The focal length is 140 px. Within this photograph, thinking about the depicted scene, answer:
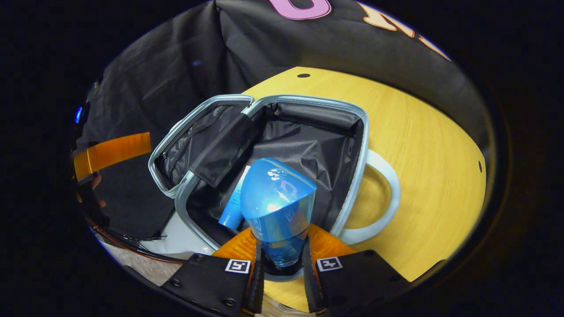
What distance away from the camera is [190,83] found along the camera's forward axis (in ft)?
1.868

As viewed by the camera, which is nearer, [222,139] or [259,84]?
[222,139]

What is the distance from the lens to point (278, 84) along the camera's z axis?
1.565 feet

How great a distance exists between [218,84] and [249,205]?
96.2 cm

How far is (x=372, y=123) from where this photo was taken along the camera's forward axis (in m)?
0.279

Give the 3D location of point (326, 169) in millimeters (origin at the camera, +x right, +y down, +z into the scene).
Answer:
(69, 9, 215)

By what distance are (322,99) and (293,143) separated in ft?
0.359

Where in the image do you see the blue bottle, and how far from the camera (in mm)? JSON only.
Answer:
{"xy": [277, 207], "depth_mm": 63}

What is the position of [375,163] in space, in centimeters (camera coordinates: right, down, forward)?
(13.3, -0.1, 17.1)

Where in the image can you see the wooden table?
(423, 176)

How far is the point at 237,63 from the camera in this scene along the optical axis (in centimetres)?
64.7

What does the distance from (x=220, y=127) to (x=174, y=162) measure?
0.163 metres

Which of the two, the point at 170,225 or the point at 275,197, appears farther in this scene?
the point at 170,225

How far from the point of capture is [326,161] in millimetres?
223

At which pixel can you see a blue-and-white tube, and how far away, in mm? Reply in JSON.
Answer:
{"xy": [232, 211], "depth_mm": 190}

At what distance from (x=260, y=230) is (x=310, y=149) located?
194 mm

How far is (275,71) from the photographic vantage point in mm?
641

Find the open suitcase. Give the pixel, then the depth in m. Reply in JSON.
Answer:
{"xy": [282, 145], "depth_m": 0.263}

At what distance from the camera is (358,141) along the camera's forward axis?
18.3 centimetres

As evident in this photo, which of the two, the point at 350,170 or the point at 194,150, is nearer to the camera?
the point at 350,170

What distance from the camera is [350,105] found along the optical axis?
7.95 inches
